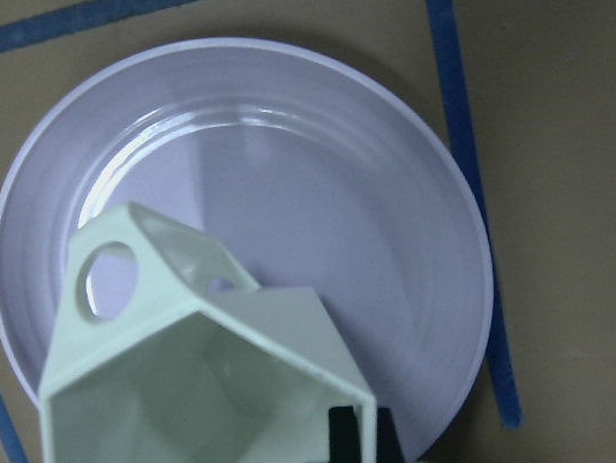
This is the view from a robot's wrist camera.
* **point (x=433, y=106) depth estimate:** 20.9 centimetres
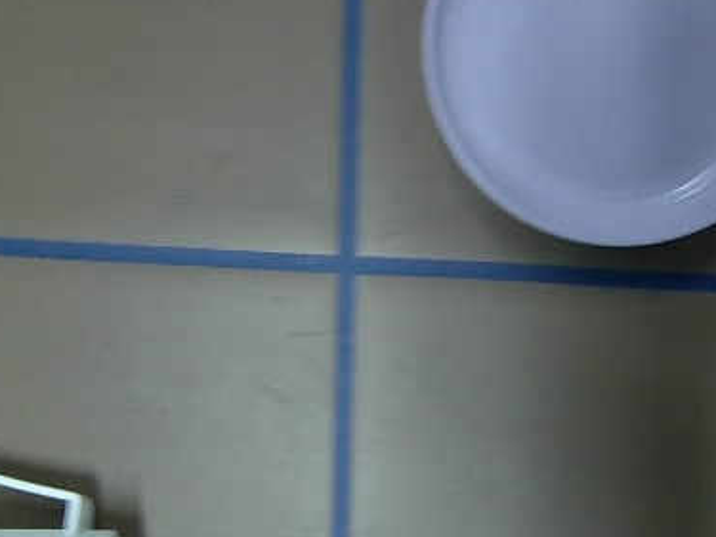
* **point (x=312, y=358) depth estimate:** 49.5 centimetres
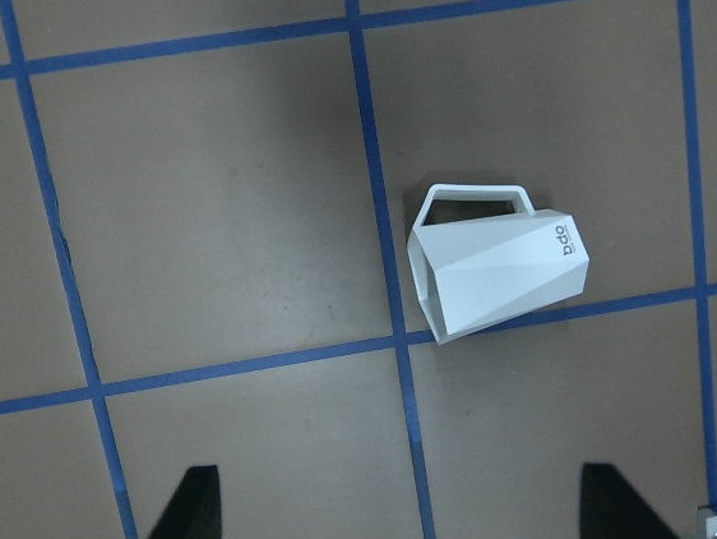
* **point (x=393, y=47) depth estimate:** 41.7 centimetres
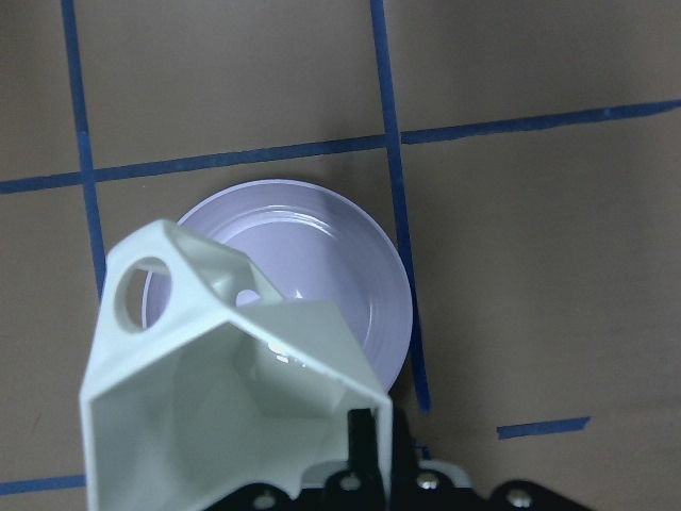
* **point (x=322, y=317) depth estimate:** 19.6 centimetres
